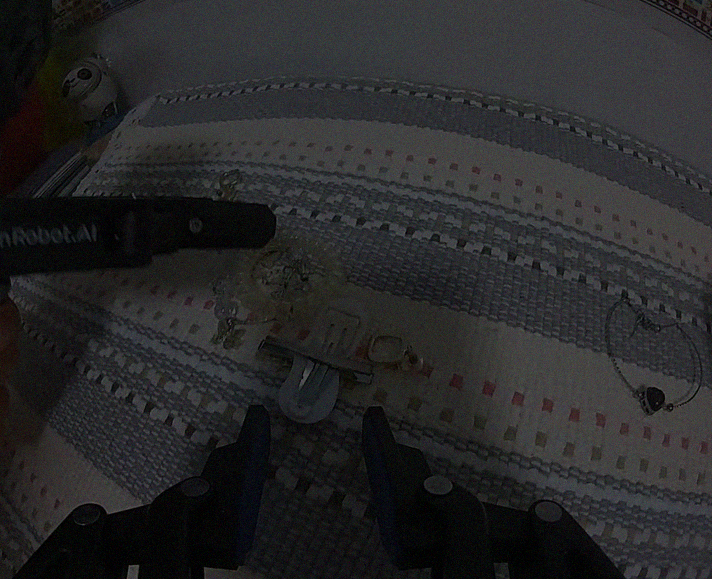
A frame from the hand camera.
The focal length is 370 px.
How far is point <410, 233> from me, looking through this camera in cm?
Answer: 18.2
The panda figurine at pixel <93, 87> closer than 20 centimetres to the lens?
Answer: no
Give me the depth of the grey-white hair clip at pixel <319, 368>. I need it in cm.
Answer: 13.6
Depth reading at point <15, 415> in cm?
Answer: 13.6
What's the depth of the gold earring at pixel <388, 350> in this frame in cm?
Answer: 14.5
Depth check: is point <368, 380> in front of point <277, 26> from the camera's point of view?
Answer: yes
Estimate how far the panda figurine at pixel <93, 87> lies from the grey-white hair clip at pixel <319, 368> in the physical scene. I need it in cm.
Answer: 42.3
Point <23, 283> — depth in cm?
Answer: 19.8
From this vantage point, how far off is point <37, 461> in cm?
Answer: 12.0
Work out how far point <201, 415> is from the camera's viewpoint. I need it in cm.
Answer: 13.3
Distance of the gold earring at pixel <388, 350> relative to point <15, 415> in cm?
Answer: 21.3
